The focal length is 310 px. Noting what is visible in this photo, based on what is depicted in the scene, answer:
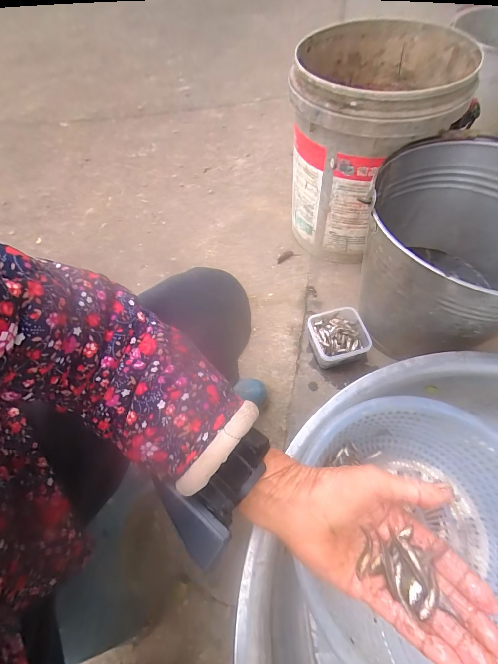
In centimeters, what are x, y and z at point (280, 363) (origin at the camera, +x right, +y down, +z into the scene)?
(6.7, 6.7, 65.9)

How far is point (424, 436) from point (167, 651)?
1.715ft

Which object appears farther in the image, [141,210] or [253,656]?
[141,210]

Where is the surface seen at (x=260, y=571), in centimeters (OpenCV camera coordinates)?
(1.2, 26.8, 35.1)

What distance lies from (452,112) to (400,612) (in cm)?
64.3

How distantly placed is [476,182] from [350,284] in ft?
0.957

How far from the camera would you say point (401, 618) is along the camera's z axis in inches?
8.03

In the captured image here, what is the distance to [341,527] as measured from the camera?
0.226 metres

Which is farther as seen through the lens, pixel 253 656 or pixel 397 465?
pixel 397 465

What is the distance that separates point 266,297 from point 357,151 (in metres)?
0.348

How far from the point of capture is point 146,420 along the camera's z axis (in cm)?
22.5

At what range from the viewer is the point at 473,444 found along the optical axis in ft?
1.395

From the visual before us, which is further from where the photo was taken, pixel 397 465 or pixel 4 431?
pixel 397 465

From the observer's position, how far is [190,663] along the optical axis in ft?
1.578

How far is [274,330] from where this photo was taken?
70.4cm

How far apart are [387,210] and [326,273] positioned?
0.694 ft

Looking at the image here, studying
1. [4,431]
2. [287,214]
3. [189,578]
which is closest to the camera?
[4,431]

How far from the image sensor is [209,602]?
0.513 metres

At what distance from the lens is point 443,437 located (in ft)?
1.469

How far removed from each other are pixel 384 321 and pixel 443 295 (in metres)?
0.160

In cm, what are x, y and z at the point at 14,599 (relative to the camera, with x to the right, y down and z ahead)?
(-19.3, 22.0, 25.8)

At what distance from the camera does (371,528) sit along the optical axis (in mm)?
236

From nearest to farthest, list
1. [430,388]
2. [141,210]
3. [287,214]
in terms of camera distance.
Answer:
[430,388] < [287,214] < [141,210]
